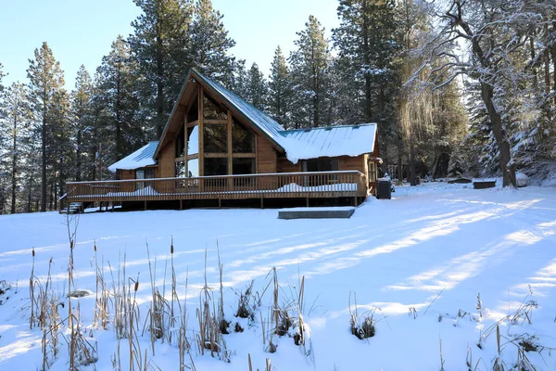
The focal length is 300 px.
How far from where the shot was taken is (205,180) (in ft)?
51.4

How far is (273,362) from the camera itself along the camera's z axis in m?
2.33

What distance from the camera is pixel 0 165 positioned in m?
31.5

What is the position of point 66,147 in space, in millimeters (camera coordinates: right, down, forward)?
(-23011, -4179, 32438)

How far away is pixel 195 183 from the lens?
15.8 m

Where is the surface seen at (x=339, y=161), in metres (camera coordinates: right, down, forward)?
(3.35, -1.29, 16.23)

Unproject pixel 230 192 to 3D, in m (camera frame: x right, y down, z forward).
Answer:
(-2.39, 0.35, 14.92)

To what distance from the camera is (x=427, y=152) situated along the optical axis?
3231 centimetres

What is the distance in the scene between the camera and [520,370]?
2137 millimetres

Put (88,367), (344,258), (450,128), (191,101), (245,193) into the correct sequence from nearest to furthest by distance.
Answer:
(88,367)
(344,258)
(245,193)
(191,101)
(450,128)

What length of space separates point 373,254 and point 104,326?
13.6 feet

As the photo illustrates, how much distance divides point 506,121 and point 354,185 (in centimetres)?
1230

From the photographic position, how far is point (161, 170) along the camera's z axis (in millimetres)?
18469

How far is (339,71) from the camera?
89.2 feet

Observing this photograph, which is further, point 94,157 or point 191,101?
point 94,157

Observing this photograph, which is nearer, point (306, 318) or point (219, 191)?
point (306, 318)

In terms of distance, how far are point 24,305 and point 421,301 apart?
4.42 meters

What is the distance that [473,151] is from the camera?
97.0ft

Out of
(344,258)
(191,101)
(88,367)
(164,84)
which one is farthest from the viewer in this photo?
(164,84)

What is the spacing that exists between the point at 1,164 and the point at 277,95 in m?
30.1

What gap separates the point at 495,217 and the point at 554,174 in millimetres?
10968

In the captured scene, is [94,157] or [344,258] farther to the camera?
[94,157]

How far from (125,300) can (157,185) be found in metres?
14.4
